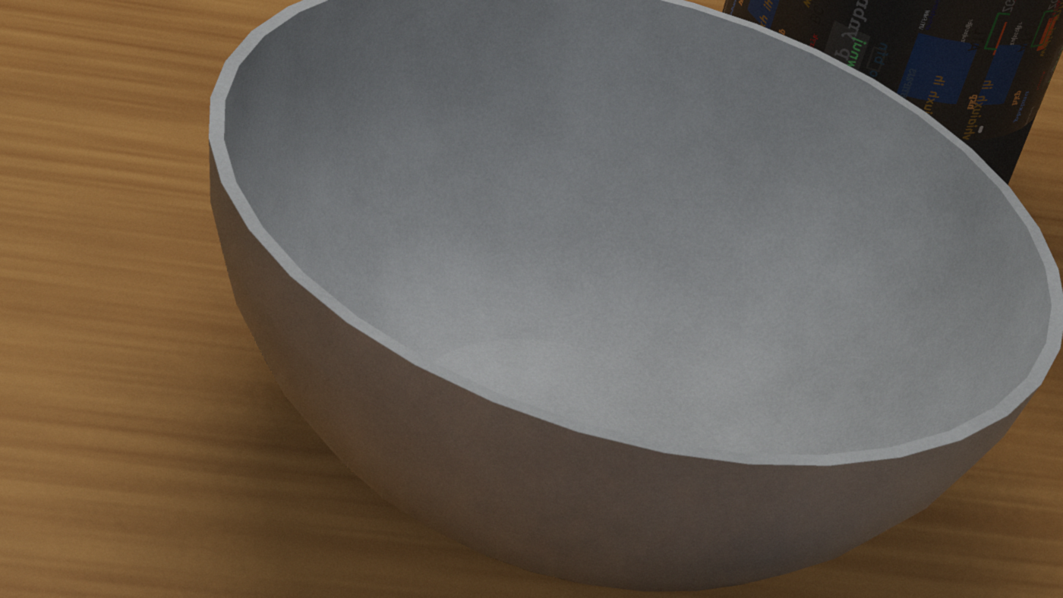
1. Depth estimate for the bowl seen at <622, 280>, please. Tell me briefly.
I'd say 23.1 inches.
2. what depth is the spot at <813, 411> at
Tell me briefly.
I'd estimate 21.9 inches.
3. Give me the range from the camera to the spot at <276, 350>. Tell me briefly.
The spot at <276, 350> sits about 18.6 inches away.
4. Estimate the distance between the camera and the spot at <94, 223>. Tell me briefly.
Looks like 22.7 inches.
5. closest to cam between the spot at <872, 71> and the spot at <846, 539>? Tell me briefly.
That would be the spot at <846, 539>.
6. How much distance separates the camera from the spot at <163, 53>? Tell me briefly.
Its depth is about 25.5 inches.
7. how far away is the spot at <736, 15> from the camera in this shot
Tell me briefly.
Maybe 25.2 inches.
